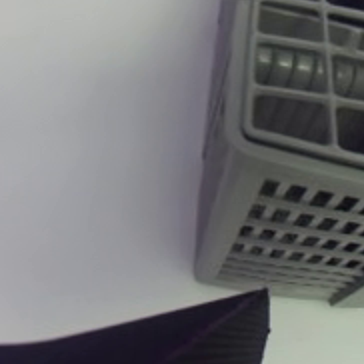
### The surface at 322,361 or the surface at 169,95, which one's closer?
the surface at 322,361

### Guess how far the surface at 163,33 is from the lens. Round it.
roughly 11 inches

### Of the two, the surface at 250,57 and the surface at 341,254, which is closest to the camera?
the surface at 250,57

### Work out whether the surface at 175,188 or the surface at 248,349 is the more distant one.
the surface at 175,188

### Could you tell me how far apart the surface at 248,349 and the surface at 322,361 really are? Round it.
roughly 5 inches

